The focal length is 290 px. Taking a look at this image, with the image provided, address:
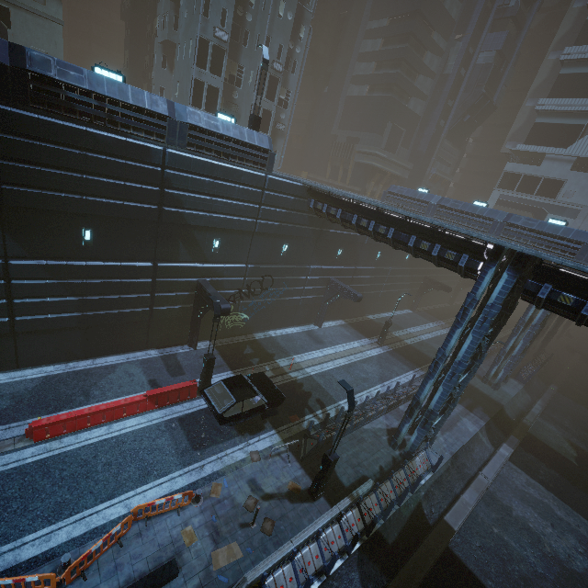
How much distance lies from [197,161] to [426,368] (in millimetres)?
24085

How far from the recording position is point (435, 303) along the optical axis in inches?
1778

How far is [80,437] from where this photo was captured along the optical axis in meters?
12.6

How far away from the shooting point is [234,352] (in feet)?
68.5

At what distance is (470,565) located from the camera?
42.9ft

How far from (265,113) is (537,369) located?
3796 centimetres

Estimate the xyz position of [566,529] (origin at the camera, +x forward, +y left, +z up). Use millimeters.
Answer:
(16031, -14854, -12850)

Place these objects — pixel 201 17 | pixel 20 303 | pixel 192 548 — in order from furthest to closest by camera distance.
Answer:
pixel 201 17 → pixel 20 303 → pixel 192 548

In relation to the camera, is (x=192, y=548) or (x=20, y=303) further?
(x=20, y=303)

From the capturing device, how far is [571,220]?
3966cm

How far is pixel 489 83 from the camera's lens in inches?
1684

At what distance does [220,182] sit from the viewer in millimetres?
16609

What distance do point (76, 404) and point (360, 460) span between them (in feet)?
46.7

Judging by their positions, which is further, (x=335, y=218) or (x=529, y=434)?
(x=529, y=434)

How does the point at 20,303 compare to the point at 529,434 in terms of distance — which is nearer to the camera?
the point at 20,303

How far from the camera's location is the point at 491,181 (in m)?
58.8

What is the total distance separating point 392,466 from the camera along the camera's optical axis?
15.5 metres

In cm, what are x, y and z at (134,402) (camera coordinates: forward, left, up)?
(1405, 762, -520)

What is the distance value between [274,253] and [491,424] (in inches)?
808

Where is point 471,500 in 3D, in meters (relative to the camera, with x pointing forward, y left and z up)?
(15.29, -9.25, -10.73)

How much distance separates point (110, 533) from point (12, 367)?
10.7m

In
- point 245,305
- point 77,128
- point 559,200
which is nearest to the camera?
point 77,128

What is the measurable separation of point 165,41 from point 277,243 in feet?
86.8
